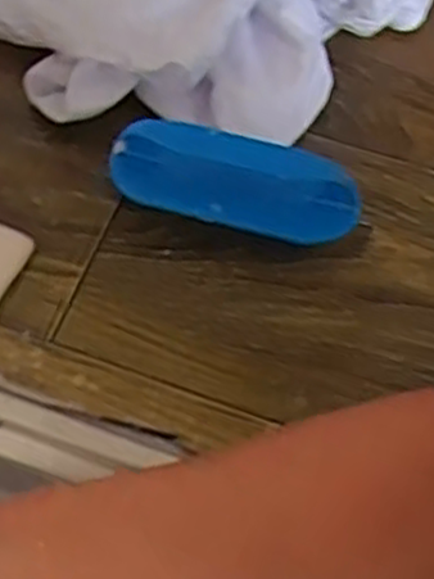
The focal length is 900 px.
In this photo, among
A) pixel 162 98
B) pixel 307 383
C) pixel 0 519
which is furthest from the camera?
pixel 162 98

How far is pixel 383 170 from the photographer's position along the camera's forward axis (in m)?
0.50

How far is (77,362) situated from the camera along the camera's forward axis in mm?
433

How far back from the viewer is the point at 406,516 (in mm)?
346

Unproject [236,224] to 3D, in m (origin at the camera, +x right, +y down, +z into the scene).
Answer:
(0.010, -0.033, 0.450)

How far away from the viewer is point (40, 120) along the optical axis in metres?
0.50

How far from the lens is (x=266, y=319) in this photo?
451 millimetres

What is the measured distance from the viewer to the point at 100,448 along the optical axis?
412 millimetres

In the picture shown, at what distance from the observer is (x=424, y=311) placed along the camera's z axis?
45.9 centimetres

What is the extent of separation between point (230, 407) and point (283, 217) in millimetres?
96

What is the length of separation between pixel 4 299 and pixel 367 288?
7.22 inches

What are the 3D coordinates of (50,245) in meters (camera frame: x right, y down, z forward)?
(-0.085, -0.023, 0.461)

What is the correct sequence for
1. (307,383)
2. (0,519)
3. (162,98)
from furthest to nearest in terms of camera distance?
(162,98) > (307,383) > (0,519)

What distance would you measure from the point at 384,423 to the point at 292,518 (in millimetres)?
50

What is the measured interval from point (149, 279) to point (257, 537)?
0.516 feet

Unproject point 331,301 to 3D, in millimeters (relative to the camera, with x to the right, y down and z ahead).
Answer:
(58, 6, 458)

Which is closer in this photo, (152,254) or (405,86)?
(152,254)

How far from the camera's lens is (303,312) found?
0.45 meters

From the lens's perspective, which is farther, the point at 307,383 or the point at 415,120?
the point at 415,120

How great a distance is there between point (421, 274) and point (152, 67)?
0.18 metres

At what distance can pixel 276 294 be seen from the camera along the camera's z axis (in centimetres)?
45.8

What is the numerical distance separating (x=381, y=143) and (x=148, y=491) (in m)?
0.26

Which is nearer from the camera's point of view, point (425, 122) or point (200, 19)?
point (200, 19)
